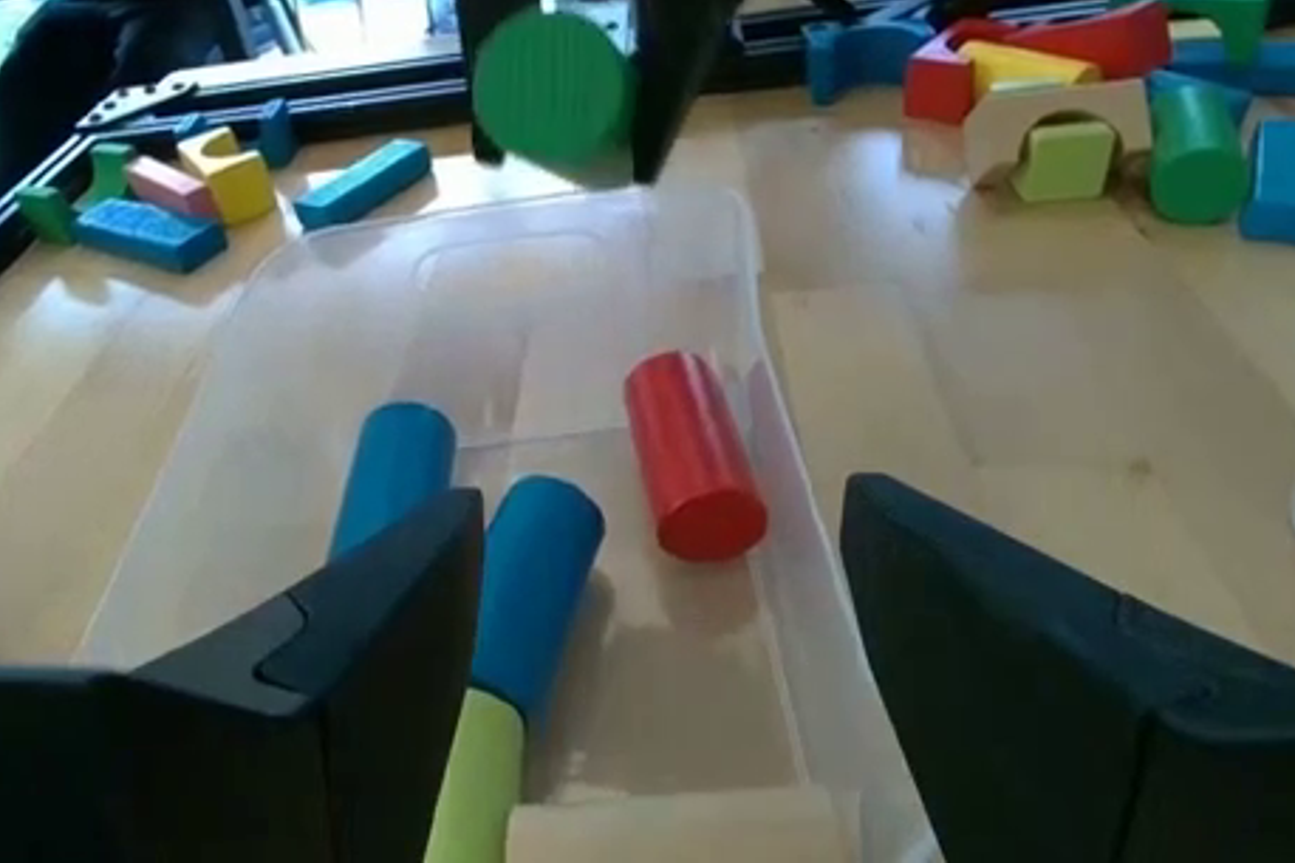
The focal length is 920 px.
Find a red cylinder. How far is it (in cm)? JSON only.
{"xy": [705, 505], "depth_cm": 23.4}
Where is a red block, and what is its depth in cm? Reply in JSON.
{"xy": [1121, 41], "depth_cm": 40.4}
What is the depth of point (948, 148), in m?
0.424
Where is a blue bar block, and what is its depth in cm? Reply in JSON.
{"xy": [544, 539], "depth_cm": 22.9}
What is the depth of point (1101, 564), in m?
0.235
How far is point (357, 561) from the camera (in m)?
0.079
